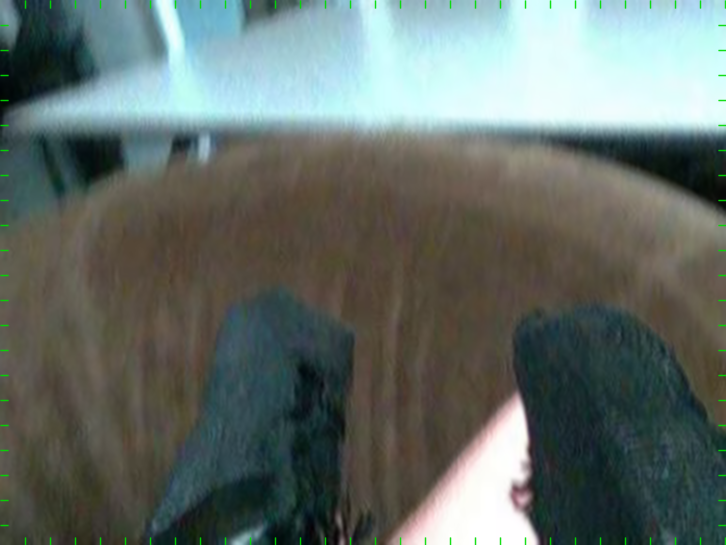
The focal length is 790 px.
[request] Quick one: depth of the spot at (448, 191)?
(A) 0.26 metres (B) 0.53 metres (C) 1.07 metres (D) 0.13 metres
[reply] B
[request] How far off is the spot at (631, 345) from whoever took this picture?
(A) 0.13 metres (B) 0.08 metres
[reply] B
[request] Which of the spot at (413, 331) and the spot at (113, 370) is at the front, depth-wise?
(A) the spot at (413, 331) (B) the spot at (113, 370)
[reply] A
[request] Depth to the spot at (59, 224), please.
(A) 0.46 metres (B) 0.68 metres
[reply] B
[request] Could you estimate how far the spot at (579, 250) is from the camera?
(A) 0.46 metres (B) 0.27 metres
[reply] A
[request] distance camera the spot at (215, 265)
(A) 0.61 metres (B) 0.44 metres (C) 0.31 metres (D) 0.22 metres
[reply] A
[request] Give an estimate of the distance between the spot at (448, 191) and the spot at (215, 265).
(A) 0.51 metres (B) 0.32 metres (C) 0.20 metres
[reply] C
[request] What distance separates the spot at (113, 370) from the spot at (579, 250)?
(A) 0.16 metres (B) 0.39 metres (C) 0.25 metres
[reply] B
